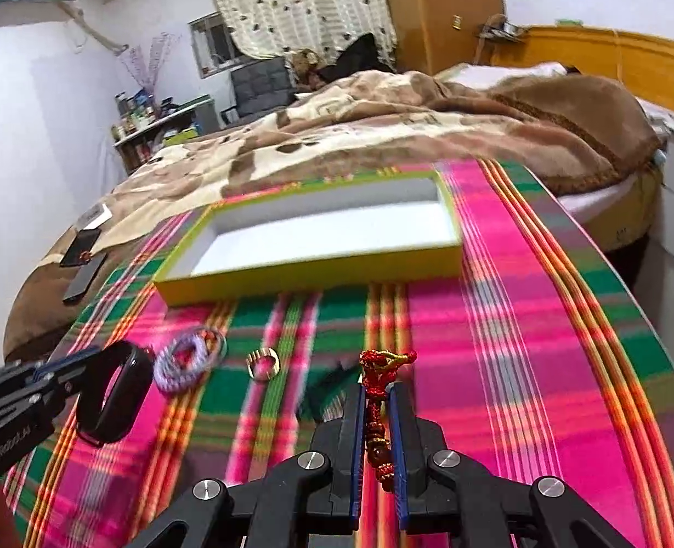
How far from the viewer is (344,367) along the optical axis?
206mm

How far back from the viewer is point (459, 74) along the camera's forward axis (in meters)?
1.50

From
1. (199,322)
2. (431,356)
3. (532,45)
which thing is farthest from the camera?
(532,45)

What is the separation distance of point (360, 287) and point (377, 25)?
2672 millimetres

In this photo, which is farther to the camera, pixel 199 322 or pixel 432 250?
pixel 199 322

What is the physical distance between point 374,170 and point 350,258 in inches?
18.51

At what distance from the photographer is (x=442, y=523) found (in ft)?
0.18

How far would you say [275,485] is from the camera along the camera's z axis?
2.44 inches

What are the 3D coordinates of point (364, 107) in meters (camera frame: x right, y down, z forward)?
(0.081, -0.580, 1.072)

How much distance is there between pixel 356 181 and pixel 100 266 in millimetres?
622

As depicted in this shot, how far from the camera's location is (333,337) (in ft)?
0.76

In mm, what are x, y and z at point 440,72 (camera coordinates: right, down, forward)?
(572, -1229, 1696)

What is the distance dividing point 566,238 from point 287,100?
2.39 meters

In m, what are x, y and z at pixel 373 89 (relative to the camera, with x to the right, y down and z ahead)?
(0.134, -0.785, 1.271)

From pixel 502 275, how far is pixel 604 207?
1.744ft

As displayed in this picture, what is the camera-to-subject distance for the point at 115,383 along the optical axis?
0.14m

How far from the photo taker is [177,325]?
284mm

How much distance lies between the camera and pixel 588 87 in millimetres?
570

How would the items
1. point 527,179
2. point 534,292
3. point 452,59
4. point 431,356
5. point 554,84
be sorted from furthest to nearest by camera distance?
1. point 452,59
2. point 554,84
3. point 527,179
4. point 534,292
5. point 431,356

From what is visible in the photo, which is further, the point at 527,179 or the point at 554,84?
the point at 554,84

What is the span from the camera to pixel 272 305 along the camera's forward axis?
0.899 ft

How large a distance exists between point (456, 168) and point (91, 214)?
995 millimetres

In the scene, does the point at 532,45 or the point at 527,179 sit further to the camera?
the point at 532,45
